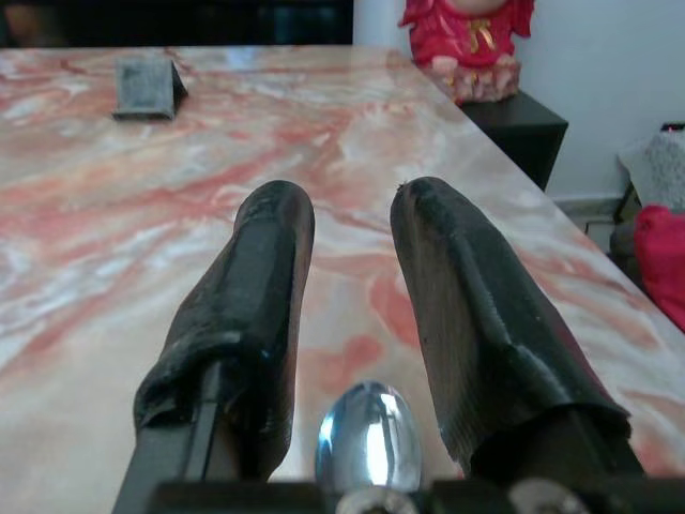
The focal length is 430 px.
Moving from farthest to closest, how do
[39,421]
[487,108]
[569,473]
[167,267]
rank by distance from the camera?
[487,108]
[167,267]
[39,421]
[569,473]

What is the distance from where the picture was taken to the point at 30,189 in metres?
0.340

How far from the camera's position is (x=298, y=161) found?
0.386 meters

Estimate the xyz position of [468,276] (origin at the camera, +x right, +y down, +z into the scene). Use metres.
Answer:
(0.019, 0.004, 0.065)

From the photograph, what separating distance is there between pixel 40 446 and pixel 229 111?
382 mm

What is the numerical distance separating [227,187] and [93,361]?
6.85 inches

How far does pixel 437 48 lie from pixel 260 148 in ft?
2.401

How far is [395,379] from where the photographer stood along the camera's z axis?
0.682ft

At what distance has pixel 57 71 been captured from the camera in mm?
591

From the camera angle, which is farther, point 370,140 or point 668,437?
point 370,140

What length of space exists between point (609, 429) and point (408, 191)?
0.185 ft

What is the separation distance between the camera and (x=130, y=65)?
453 millimetres

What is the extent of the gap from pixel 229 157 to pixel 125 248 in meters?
0.140

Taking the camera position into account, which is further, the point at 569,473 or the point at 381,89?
the point at 381,89

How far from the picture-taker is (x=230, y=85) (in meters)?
0.552

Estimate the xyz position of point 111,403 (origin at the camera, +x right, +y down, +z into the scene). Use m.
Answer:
(-0.104, 0.070, 0.195)

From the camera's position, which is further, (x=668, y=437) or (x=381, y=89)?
(x=381, y=89)

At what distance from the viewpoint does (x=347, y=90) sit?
0.547 metres

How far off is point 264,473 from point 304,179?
29.9 cm

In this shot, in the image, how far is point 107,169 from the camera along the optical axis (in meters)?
0.367

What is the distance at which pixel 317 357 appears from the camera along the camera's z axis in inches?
8.54

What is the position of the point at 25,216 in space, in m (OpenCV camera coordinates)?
(-0.229, -0.025, 0.309)

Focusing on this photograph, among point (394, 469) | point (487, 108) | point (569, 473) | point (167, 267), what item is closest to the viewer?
point (569, 473)
